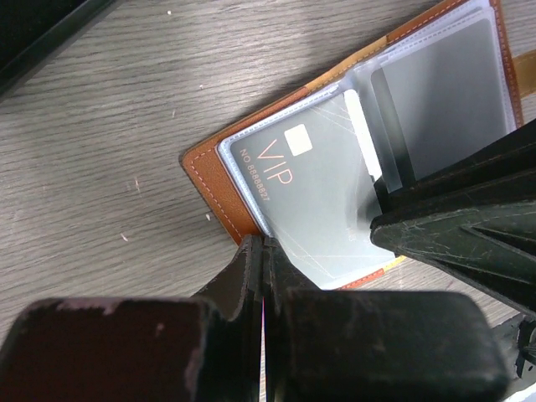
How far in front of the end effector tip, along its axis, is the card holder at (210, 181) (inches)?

Close to 0.5 inches.

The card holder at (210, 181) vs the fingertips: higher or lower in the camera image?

In the camera image, the card holder at (210, 181) appears higher than the fingertips.

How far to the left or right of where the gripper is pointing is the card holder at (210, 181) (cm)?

That's 2.0 centimeters left.

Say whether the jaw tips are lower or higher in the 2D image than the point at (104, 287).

In the 2D image, the jaw tips appear higher than the point at (104, 287).

